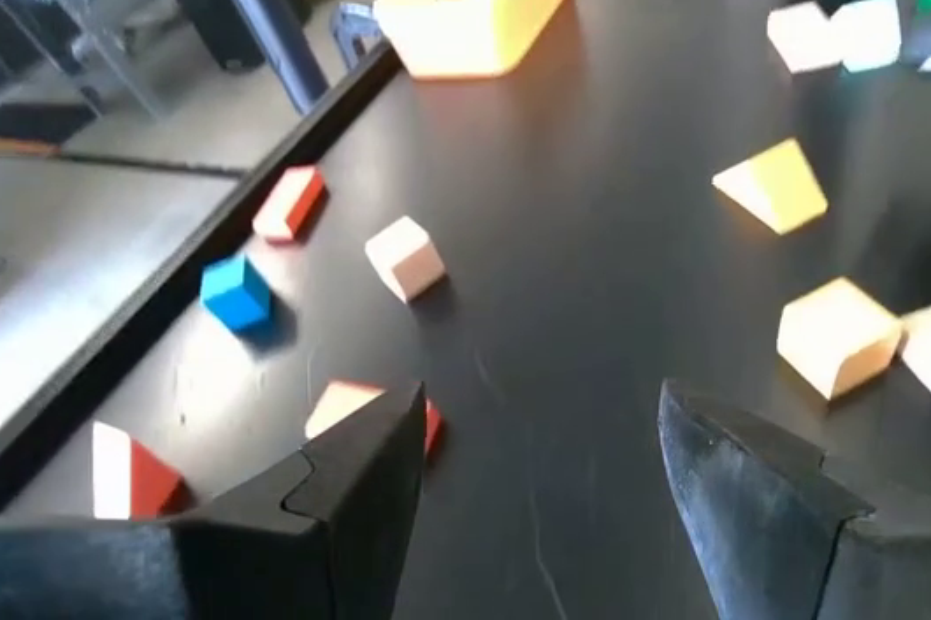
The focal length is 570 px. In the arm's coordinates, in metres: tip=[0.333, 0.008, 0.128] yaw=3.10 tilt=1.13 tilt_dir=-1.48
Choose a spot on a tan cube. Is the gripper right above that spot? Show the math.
Tan cube: at (838, 331)
Spot straight below the gripper: (629, 612)
Error right in the image ≈ 0.098 m
Error up in the image ≈ 0.084 m
Image right, in the arm's axes = (cos(yaw), sin(yaw)) = (cos(3.10), sin(3.10)) = (-0.999, 0.042)
Image up, in the arm's axes = (-sin(yaw), cos(yaw)) = (-0.042, -0.999)
Move = error right × image right + error up × image up = 0.098 × (-0.999, 0.042) + 0.084 × (-0.042, -0.999) = (-0.101, -0.080) m
Goal = tip + move = (0.333, 0.008) + (-0.101, -0.080) = (0.232, -0.072) m
Length of the move = √((-0.101)² + (-0.080)²) = 0.129 m
Lined up (within 0.02 m)? 0.129 ≥ 0.02, so no
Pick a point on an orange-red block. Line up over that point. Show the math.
Orange-red block: at (276, 223)
Spot straight below the gripper: (629, 612)
Error right in the image ≈ -0.208 m
Error up in the image ≈ 0.263 m
Image right, in the arm's axes = (cos(yaw), sin(yaw)) = (cos(3.10), sin(3.10)) = (-0.999, 0.042)
Image up, in the arm's axes = (-sin(yaw), cos(yaw)) = (-0.042, -0.999)
Move = error right × image right + error up × image up = -0.208 × (-0.999, 0.042) + 0.263 × (-0.042, -0.999) = (0.197, -0.271) m
Goal = tip + move = (0.333, 0.008) + (0.197, -0.271) = (0.530, -0.263) m
Length of the move = √(0.197² + (-0.271)²) = 0.335 m
Lined up before moving (within 0.02 m)? 0.335 ≥ 0.02, so no
